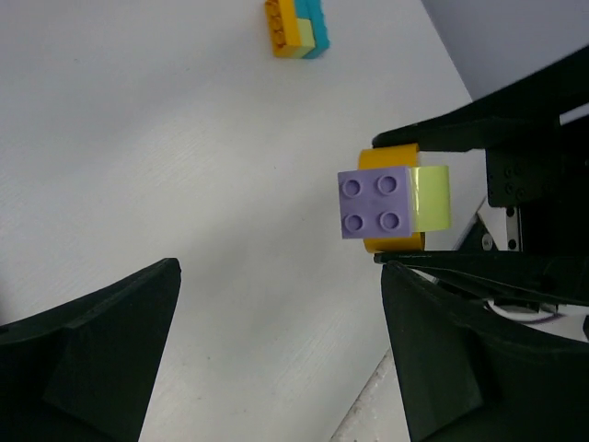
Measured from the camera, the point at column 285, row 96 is 16.5 inches away.
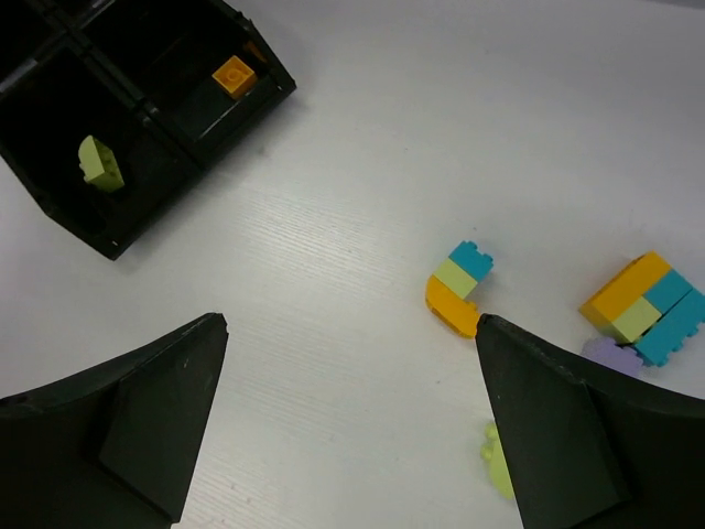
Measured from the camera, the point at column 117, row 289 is 16.5 inches away.
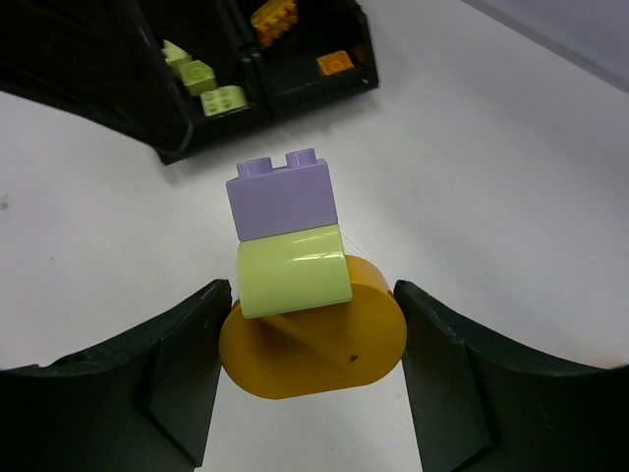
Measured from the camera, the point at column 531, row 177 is 15.2 inches away.
